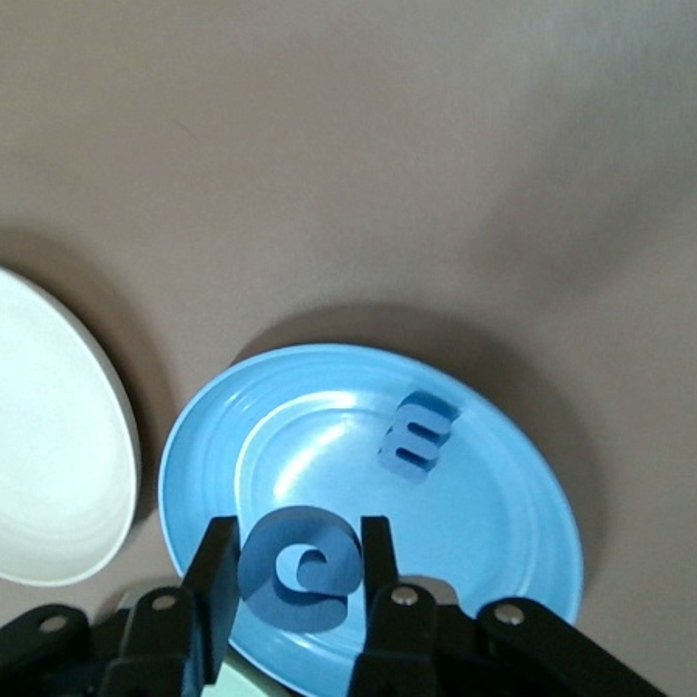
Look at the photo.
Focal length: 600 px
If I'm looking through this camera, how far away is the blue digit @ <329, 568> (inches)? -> 5.9 inches
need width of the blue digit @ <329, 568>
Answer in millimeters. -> 30 millimeters
